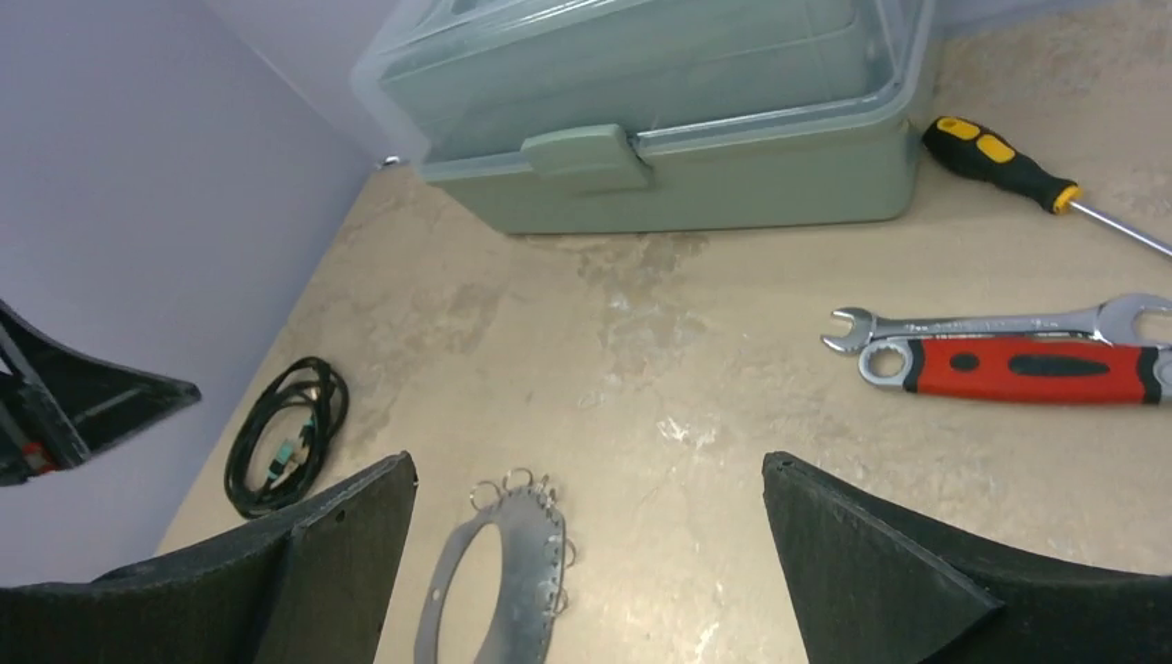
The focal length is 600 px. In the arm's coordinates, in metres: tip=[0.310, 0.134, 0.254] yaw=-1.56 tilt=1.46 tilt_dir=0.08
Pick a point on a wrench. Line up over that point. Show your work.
Wrench: at (1100, 324)
Where the gripper would land: below the picture
Gap right in the picture ≈ 0.182 m
Gap up in the picture ≈ 0.138 m
Picture right, in the arm's axes = (cos(yaw), sin(yaw)) = (cos(-1.56), sin(-1.56)) = (0.011, -1.000)
Picture up, in the arm's axes = (-sin(yaw), cos(yaw)) = (1.000, 0.011)
Move = gap right × picture right + gap up × picture up = 0.182 × (0.011, -1.000) + 0.138 × (1.000, 0.011) = (0.140, -0.180) m
Goal = tip + move = (0.310, 0.134) + (0.140, -0.180) = (0.450, -0.046) m
Length of the move = √(0.140² + (-0.180)²) = 0.228 m
Lined up to begin with (within 0.02 m)? 0.228 ≥ 0.02, so no
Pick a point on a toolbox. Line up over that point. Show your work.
Toolbox: at (600, 116)
Where the gripper would land: below the picture
Gap right in the picture ≈ -0.036 m
Gap up in the picture ≈ 0.324 m
Picture right, in the arm's axes = (cos(yaw), sin(yaw)) = (cos(-1.56), sin(-1.56)) = (0.011, -1.000)
Picture up, in the arm's axes = (-sin(yaw), cos(yaw)) = (1.000, 0.011)
Move = gap right × picture right + gap up × picture up = -0.036 × (0.011, -1.000) + 0.324 × (1.000, 0.011) = (0.324, 0.040) m
Goal = tip + move = (0.310, 0.134) + (0.324, 0.040) = (0.634, 0.174) m
Length of the move = √(0.324² + 0.040²) = 0.326 m
Lined up to begin with (within 0.02 m)? 0.326 ≥ 0.02, so no
